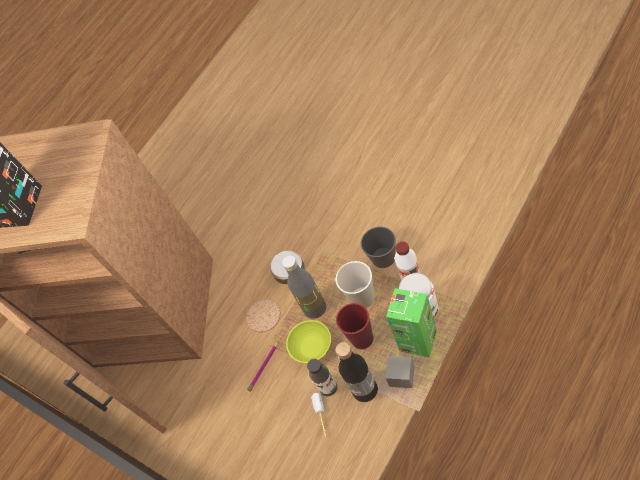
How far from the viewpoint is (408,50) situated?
2202 mm

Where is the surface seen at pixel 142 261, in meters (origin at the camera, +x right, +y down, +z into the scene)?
(-0.379, 0.046, 1.568)

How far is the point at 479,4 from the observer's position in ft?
7.315

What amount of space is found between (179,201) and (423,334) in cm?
87.9

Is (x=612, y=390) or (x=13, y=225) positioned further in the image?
(x=612, y=390)

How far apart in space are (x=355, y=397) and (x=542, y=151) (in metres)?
0.802

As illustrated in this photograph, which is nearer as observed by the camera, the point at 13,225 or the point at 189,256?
the point at 13,225

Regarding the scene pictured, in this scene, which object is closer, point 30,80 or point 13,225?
point 13,225

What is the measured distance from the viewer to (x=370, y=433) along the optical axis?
1.617 m

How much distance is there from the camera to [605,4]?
6.905ft

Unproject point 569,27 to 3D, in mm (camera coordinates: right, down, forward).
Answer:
(711, -606, 2093)

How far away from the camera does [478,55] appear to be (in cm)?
212.2

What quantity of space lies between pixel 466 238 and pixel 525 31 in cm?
71.5

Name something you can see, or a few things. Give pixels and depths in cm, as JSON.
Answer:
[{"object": "bottle", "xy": [304, 289], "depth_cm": 168.4}, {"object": "cup", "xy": [356, 281], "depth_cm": 179.0}]

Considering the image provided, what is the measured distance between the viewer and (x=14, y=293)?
1593 mm

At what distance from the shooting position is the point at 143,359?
1.842 metres

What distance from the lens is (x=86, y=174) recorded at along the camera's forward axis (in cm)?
143.8

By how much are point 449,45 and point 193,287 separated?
104.3cm
